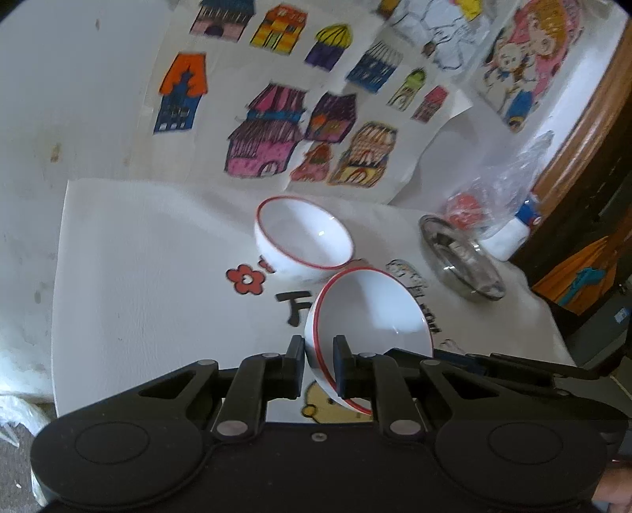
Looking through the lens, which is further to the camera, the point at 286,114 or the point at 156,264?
the point at 286,114

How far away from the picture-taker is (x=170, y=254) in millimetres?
210

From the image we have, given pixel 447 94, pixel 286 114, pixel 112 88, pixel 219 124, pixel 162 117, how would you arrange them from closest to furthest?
pixel 112 88
pixel 162 117
pixel 219 124
pixel 286 114
pixel 447 94

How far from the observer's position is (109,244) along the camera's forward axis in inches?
7.32

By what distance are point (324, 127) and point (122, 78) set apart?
21.8 cm

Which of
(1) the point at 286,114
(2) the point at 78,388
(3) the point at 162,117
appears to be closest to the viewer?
(2) the point at 78,388

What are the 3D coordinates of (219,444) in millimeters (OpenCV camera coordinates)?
(-21, 36, 52)

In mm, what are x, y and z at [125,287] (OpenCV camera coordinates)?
(-134, 10, 173)

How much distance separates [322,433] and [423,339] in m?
0.137

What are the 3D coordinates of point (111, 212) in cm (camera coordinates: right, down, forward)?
(-17.8, -5.2, 20.4)

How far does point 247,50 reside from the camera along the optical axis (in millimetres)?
199

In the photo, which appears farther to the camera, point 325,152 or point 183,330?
point 325,152

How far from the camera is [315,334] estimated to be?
14.0cm

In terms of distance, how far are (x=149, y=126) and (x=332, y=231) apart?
0.203 m

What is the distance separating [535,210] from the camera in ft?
1.532

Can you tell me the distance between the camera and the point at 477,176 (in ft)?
1.586

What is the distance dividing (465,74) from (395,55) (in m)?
0.136

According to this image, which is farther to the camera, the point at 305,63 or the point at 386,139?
the point at 386,139

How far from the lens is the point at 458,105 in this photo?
33.6 centimetres

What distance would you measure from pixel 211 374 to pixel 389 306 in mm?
127

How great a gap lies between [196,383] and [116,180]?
0.249 meters

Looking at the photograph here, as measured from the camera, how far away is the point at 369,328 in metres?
0.181

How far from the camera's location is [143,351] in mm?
153
